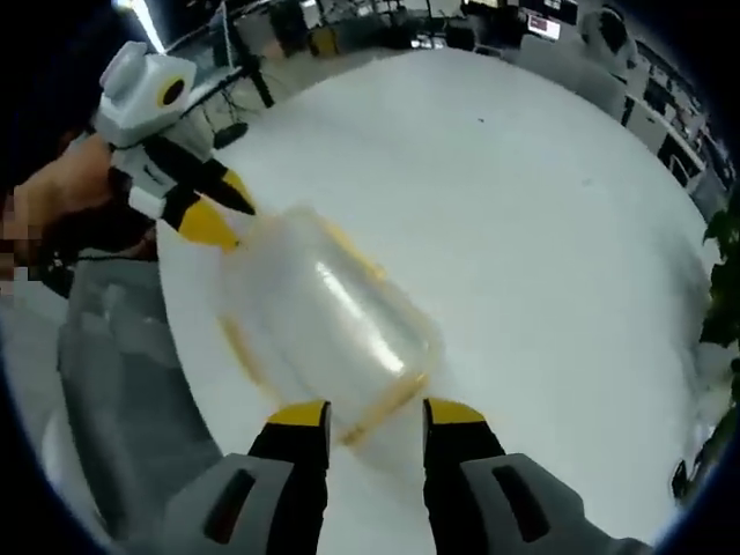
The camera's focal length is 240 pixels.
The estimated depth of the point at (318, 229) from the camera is 27.2 cm.
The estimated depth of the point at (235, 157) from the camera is 39.6 cm.
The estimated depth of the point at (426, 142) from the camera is 31.5 cm.
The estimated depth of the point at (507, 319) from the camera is 20.1 cm.
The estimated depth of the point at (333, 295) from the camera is 23.6 cm.
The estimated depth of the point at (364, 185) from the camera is 29.1 cm.
